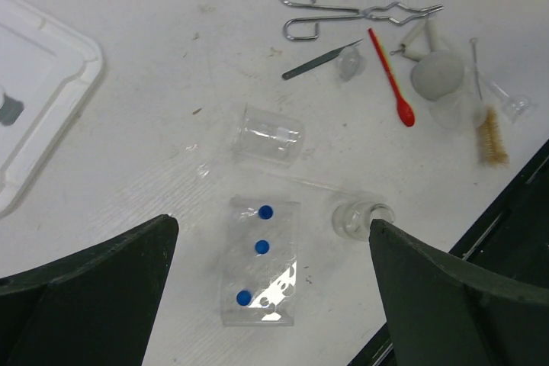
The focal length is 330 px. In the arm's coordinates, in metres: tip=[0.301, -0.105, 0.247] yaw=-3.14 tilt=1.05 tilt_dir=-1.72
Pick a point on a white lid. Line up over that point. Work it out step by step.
White lid: at (31, 62)
Going straight down, the gripper lands at: (227, 230)
Gap right in the image ~ -0.212 m
Gap up in the image ~ 0.170 m
Image right, in the arm's axes = (cos(yaw), sin(yaw)) = (cos(-3.14), sin(-3.14)) = (-1.000, -0.002)
Image up, in the arm's axes = (-sin(yaw), cos(yaw)) = (0.002, -1.000)
Move = gap right * image right + gap up * image up = -0.212 * (-1.000, -0.002) + 0.170 * (0.002, -1.000) = (0.212, -0.170) m
New position = tip + move = (0.301, -0.105) + (0.212, -0.170) = (0.513, -0.275) m
Length of the move = sqrt(0.212**2 + (-0.170)**2) = 0.272 m
Lined up before the move (within 0.02 m)? 0.272 >= 0.02, so no
